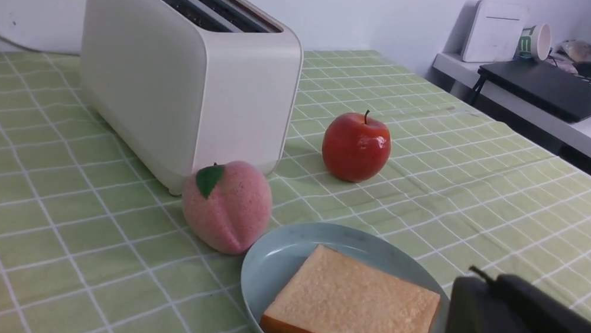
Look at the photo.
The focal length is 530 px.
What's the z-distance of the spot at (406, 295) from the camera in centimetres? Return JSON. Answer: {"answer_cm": 43.8}
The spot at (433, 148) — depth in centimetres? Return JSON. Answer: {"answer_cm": 78.8}
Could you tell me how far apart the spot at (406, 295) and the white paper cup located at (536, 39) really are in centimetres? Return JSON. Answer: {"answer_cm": 115.0}
